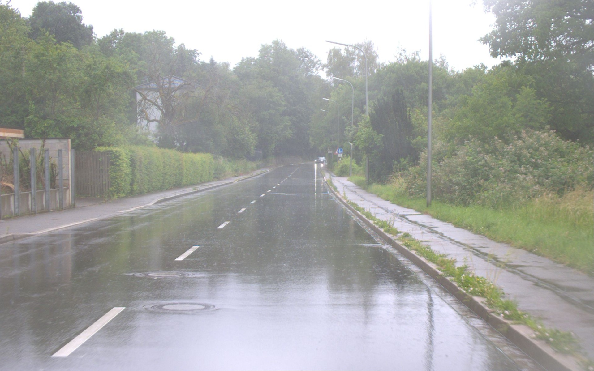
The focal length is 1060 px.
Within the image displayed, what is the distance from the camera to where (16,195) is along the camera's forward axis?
29208 mm

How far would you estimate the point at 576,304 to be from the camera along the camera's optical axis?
1073cm

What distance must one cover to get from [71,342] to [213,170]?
70039 millimetres

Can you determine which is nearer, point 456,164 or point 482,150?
point 482,150

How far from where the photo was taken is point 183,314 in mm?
11085

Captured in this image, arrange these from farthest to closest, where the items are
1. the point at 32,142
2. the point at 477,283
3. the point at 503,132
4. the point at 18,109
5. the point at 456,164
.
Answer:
1. the point at 18,109
2. the point at 32,142
3. the point at 456,164
4. the point at 503,132
5. the point at 477,283

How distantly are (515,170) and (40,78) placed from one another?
23282mm

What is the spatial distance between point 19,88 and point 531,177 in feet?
83.5

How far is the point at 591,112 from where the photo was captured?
41387mm

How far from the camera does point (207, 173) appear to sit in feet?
244

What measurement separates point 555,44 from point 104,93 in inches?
780

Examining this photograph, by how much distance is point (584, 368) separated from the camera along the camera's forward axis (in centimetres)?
737

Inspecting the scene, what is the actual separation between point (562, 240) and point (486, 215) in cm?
877

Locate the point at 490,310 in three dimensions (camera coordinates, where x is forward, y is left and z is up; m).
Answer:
(10.66, -1.97, -1.29)

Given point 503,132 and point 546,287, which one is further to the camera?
point 503,132

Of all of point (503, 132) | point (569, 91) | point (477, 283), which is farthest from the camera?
point (569, 91)

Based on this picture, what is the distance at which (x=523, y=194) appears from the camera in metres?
28.6

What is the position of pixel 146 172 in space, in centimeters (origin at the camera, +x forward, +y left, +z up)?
(4811, 674, 40)

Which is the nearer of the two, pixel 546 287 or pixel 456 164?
pixel 546 287

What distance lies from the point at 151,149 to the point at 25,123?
781cm

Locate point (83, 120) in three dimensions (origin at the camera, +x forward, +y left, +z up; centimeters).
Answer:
(4554, 908, 260)

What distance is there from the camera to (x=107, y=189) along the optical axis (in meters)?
44.6

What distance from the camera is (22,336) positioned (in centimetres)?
944
